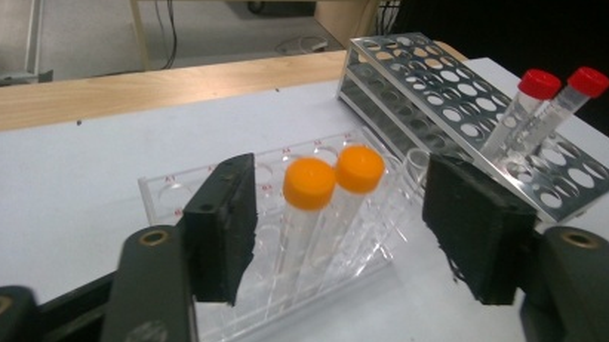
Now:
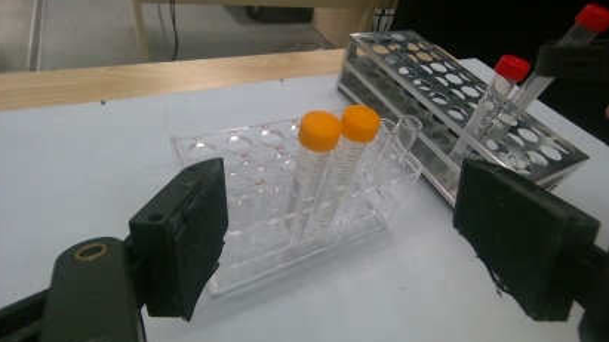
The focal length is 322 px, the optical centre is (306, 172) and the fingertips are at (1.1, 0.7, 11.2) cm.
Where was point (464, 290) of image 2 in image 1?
[481, 340]
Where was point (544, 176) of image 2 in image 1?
[576, 210]
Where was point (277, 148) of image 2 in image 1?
[264, 187]
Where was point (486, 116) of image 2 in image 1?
[508, 135]
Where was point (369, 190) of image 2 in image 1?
[374, 224]
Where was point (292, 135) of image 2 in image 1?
[282, 170]
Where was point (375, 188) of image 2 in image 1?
[380, 222]
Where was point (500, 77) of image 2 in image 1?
[525, 94]
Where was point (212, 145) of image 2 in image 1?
[188, 187]
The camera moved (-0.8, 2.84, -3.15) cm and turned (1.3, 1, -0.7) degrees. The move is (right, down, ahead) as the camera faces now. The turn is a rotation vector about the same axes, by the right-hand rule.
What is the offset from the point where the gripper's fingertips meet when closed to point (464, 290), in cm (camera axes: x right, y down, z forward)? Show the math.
In image 1: (481, 340)
Lens distortion: small
With the camera's turn undone = (481, 340) rotated by (-1.3, -1, 0.7) degrees = (474, 350)
Disparity in y = 350 - 290 = 60 px
Pixels from centre = 350 - 172 = 178 px
Depth = (focal length × move down - pixels from centre × move ahead) / disparity = (322 × 2.84 - 178 × (-3.15)) / 60 = (914.48 - (-560.7)) / 60 = 1475.18 / 60 = 24.6 cm
Right of the camera ≈ 12.2 cm
Down from the camera ≈ 9.2 cm
Offset = (right, down, depth) - fingertips = (12.2, 9.2, 24.6) - (1.1, 0.7, 11.2) = (11.1, 8.5, 13.4) cm
Between the fingers? no
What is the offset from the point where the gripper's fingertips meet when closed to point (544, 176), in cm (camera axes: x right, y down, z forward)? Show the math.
In image 1: (576, 210)
Lens distortion: small
With the camera's turn undone = (576, 210) rotated by (-1.3, -1, 0.7) degrees = (567, 220)
Disparity in y = 220 - 176 = 44 px
Pixels from centre = 220 - 172 = 48 px
Depth = (focal length × move down - pixels from centre × move ahead) / disparity = (322 × 2.84 - 48 × (-3.15)) / 44 = (914.48 - (-151.2)) / 44 = 1065.68 / 44 = 24.2 cm
Right of the camera ≈ 18.1 cm
Down from the camera ≈ 0.3 cm
Offset = (right, down, depth) - fingertips = (18.1, 0.3, 24.2) - (1.1, 0.7, 11.2) = (17.0, -0.4, 13.0) cm
Between the fingers? no
